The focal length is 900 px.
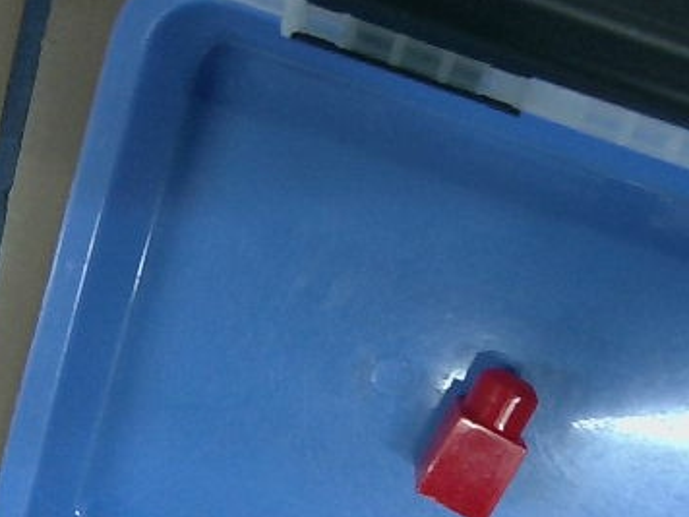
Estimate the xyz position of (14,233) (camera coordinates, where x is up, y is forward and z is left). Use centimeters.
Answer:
(1.0, 38.5, 13.6)

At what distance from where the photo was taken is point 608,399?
0.37m

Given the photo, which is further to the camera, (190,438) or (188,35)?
(190,438)

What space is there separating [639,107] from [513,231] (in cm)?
17.6

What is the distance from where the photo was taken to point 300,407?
37.9 cm

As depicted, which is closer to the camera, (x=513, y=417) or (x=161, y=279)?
(x=513, y=417)

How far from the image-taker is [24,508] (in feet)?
1.21

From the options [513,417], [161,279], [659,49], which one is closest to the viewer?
[659,49]

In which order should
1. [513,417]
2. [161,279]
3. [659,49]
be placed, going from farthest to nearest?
1. [161,279]
2. [513,417]
3. [659,49]

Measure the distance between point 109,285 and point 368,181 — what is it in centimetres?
11.2

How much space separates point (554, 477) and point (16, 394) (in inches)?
9.18

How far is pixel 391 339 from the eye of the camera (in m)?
0.37

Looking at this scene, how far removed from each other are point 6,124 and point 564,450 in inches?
10.47

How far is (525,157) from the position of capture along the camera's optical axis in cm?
36.0

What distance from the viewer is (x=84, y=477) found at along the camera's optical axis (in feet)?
1.27

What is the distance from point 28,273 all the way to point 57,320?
0.04m

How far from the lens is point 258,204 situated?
0.37 metres

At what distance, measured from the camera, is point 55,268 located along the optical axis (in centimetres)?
35.7

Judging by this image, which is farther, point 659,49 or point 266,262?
point 266,262

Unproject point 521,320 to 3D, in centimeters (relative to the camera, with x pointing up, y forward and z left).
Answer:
(-2.6, 36.7, -7.4)

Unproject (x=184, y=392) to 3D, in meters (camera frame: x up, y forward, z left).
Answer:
(-0.057, 0.383, 0.067)

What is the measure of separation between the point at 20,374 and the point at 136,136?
0.12 meters

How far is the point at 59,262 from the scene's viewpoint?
35.7cm
